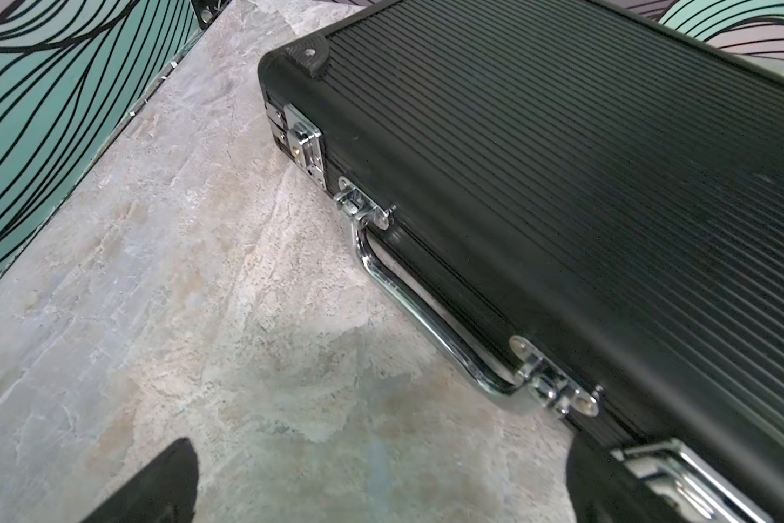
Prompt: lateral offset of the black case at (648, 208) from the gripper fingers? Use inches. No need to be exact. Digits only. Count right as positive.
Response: +4

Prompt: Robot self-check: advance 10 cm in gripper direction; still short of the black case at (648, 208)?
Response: No

